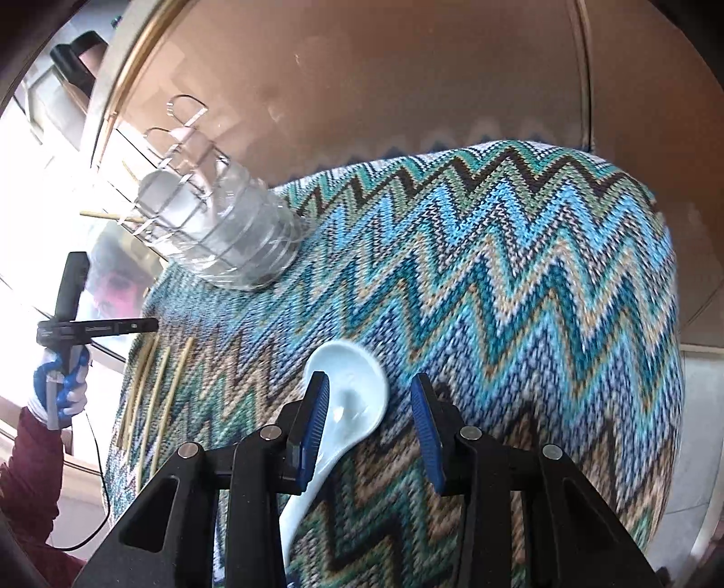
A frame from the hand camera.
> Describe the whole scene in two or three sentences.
A pale spoon lies on a surface covered with a blue, green, brown and white zigzag-patterned fabric, between the two dark jaws of a gripper. A wire basket holding several items stands near the back left, with a few thin sticks lying in front of it. At the left edge, a gloved hand holds a dark device, and a brown surface rises behind the fabric.
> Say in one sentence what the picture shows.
A gripper's dark jaws are positioned around a pale spoon on a zigzag-patterned fabric, with a wire basket, some thin sticks and a person's gloved hand off to the left.
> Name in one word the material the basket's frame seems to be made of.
Metal
> Depth ordering question: the spot at (415, 247) in front of the spoon at (349, 407) relative to the camera?
No.
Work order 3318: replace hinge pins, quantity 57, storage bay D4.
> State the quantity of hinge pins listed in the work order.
57 hinge pins
